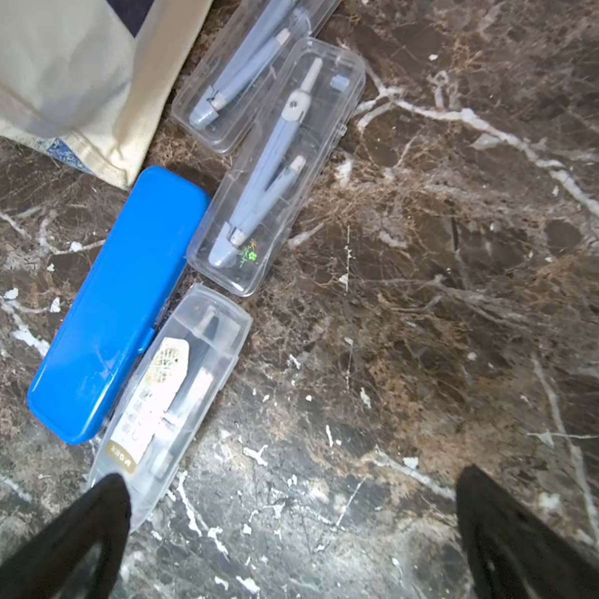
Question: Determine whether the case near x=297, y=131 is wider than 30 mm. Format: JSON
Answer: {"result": true}

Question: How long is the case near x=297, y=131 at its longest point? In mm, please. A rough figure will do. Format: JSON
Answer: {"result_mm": 143}

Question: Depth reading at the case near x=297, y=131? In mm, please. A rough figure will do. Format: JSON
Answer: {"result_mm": 190}

